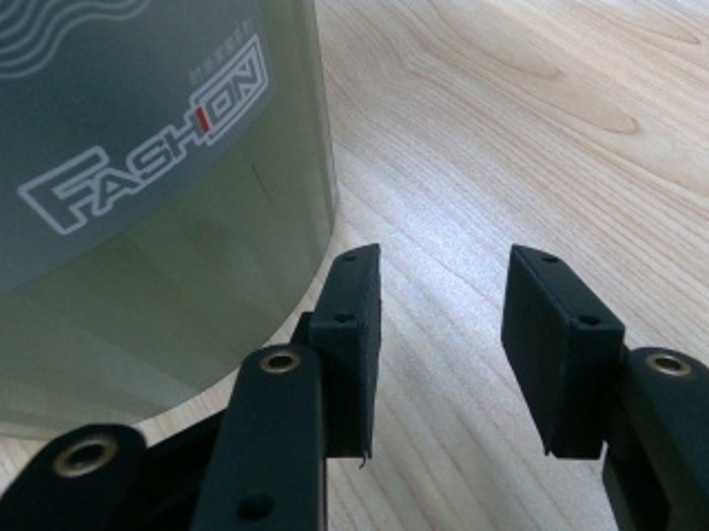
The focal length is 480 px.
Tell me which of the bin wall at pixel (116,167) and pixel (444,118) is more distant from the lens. Pixel (444,118), I'd say.
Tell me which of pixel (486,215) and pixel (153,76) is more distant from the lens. Pixel (486,215), I'd say.
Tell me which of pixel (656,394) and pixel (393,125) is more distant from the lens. Pixel (393,125), I'd say.
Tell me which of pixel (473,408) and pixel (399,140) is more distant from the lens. Pixel (399,140), I'd say.
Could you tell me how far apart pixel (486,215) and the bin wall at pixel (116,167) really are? Looks like 12.5 cm.
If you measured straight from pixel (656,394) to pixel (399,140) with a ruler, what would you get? Roughly 15.2 cm.
